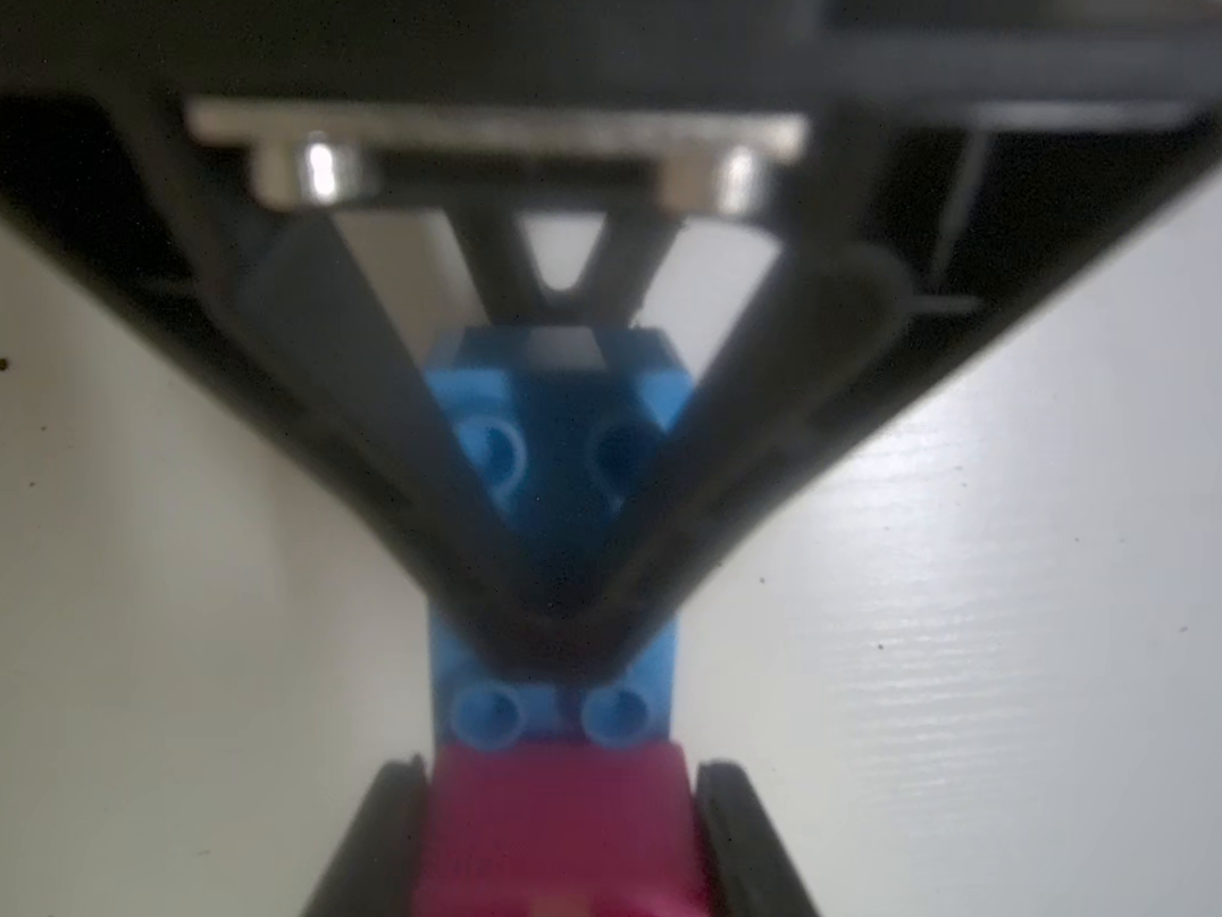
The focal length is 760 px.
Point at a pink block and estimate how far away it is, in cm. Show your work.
Position in the image: (561, 899)
Endpoints: (413, 900), (706, 900)
Size in pixels = 706 - 413 = 293 px
Actual size ≈ 2.9 cm
Distance from the camera = focal length · actual size / size in pixels = 760 · 2.9 / 293 = 7.5 cm
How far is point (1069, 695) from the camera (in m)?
0.19
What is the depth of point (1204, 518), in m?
0.18
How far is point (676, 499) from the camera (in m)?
0.07
